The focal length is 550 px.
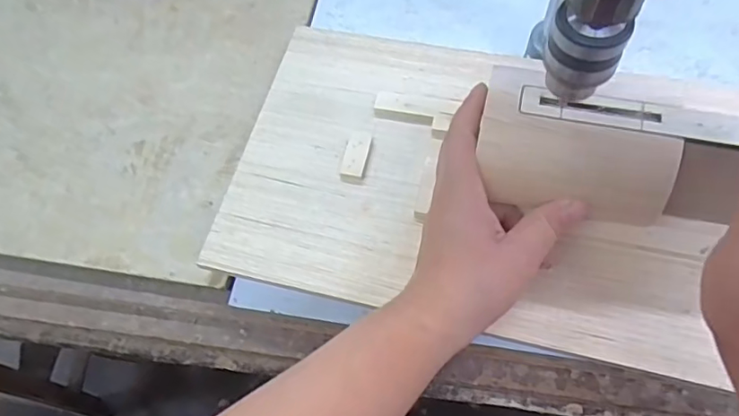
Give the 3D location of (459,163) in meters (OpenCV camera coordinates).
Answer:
(0.048, -0.024, 0.291)

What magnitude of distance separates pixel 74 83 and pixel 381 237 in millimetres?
302

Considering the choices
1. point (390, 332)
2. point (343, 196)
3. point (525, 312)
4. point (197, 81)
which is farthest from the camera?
point (197, 81)

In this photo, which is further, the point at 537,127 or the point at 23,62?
the point at 23,62

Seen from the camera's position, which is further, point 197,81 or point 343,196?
point 197,81

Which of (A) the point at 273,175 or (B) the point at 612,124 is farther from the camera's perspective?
(A) the point at 273,175

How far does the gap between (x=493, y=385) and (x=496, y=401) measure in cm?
2.2

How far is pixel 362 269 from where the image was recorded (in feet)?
1.13

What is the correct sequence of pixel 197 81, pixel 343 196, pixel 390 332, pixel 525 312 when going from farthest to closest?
1. pixel 197 81
2. pixel 343 196
3. pixel 525 312
4. pixel 390 332

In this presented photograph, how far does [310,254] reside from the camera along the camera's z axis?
35.1 cm

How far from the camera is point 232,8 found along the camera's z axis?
1.601 feet

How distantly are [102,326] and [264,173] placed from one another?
0.523 ft

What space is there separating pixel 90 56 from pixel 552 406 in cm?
46.0

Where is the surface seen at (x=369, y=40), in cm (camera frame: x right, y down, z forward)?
(0.0, -13.1, 42.7)

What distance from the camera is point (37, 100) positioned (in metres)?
0.45

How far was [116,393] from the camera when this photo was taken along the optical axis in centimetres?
103.6

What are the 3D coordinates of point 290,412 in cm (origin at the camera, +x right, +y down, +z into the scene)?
(-3.6, 9.4, 25.0)

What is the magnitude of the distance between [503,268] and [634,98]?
0.375ft

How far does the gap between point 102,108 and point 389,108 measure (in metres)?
0.24

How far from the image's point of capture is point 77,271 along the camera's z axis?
39.4cm

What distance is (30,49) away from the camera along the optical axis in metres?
0.48

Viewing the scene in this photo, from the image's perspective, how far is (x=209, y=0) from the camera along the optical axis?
19.48 inches

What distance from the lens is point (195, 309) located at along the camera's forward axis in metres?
0.38
